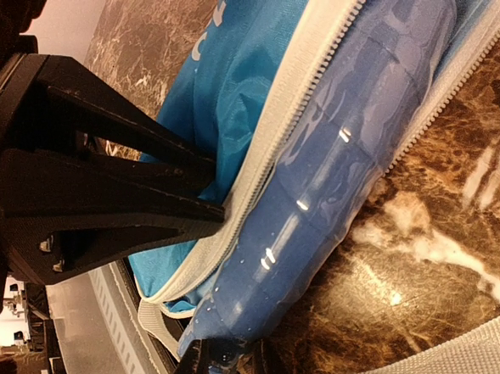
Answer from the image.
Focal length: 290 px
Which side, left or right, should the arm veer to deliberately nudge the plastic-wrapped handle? Right
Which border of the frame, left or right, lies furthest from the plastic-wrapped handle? Left
